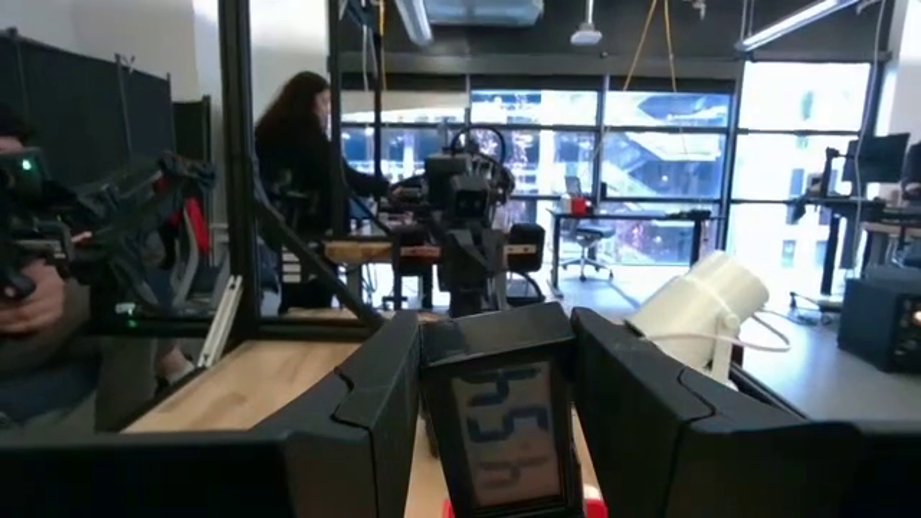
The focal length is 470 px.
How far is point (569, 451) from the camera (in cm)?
10.2
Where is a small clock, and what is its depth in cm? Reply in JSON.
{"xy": [497, 354], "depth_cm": 9.4}
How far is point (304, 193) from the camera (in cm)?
194.4
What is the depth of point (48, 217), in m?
0.655
